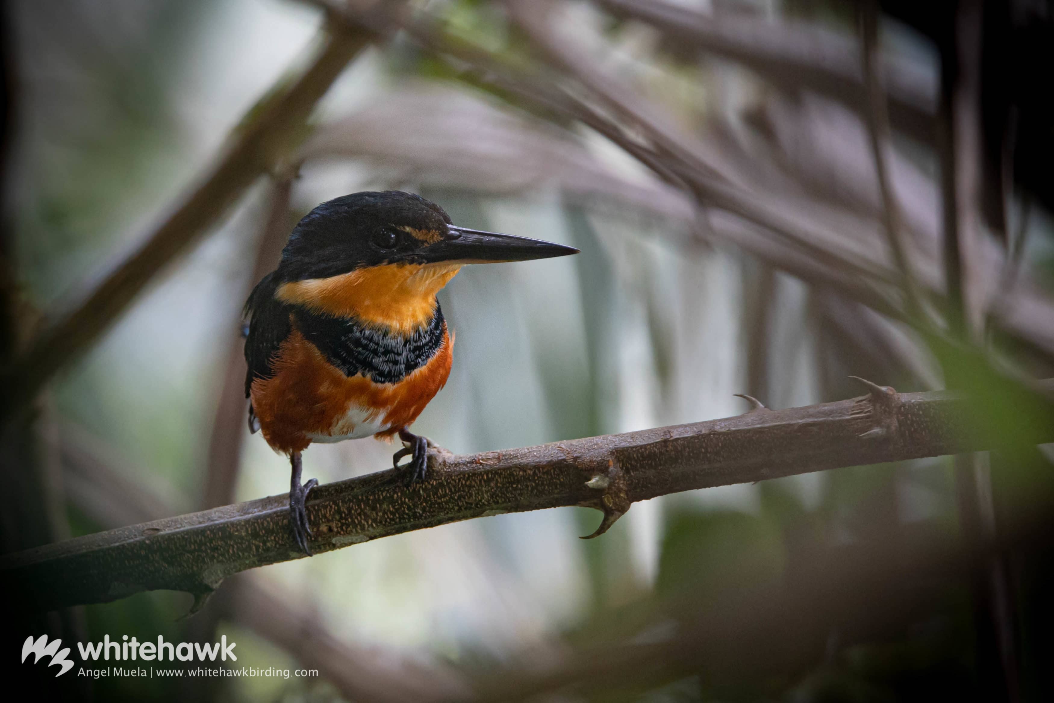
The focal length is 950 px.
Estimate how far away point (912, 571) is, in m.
0.243
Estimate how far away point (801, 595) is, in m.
0.240
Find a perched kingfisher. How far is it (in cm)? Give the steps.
Location: (360, 327)
Edge pixels: (290, 520), (435, 207)
Size in the image = sqrt((435 - 290)^2 + (520 - 207)^2) = 345 px
Physical size: about 6.9 cm
Depth = focal length * physical size / size in the image = 950 * 6.9 / 345 = 19.0 cm
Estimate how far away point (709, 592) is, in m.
0.256
